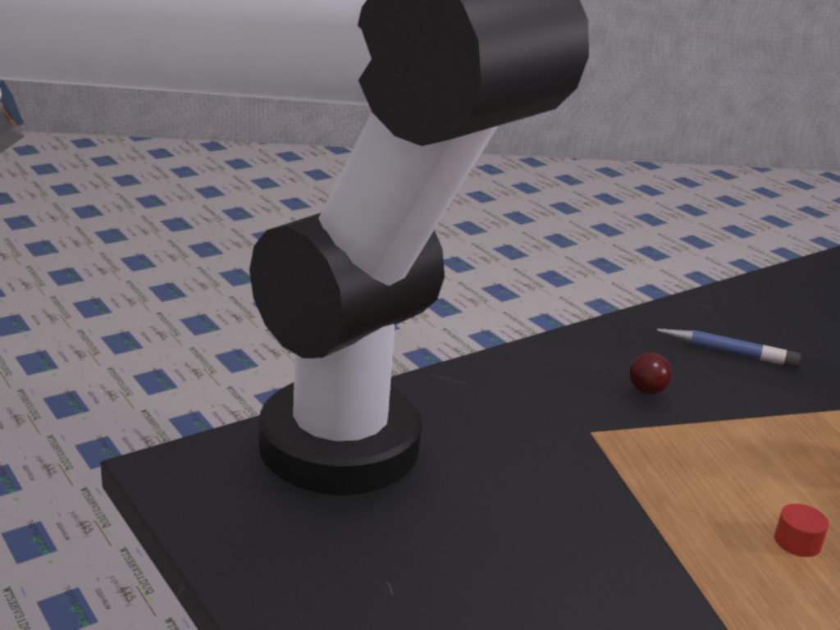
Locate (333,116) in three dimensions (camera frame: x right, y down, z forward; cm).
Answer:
(-28.8, -65.9, 349.3)

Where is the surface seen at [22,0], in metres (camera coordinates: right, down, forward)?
(-0.279, -0.221, 0.736)

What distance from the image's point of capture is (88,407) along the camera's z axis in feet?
6.73

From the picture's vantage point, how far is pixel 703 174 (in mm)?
3580

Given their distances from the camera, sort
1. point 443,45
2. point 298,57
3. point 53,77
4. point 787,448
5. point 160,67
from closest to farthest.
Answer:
point 443,45 → point 298,57 → point 160,67 → point 53,77 → point 787,448

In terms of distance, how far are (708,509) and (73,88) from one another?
9.870 feet

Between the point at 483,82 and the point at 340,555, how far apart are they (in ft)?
1.19

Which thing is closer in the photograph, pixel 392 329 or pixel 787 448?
pixel 392 329

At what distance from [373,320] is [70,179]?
2562mm

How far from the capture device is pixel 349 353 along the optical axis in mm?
797

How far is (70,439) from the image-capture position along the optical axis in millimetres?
1954

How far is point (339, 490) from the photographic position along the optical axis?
0.82m

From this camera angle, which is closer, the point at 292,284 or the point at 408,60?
the point at 408,60

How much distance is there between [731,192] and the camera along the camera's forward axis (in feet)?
11.29

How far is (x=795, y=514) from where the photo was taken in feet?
2.66

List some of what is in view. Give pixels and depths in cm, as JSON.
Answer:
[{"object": "marker", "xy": [737, 347], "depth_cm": 107.7}]

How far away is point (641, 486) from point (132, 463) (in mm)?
416

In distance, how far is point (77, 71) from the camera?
743 mm
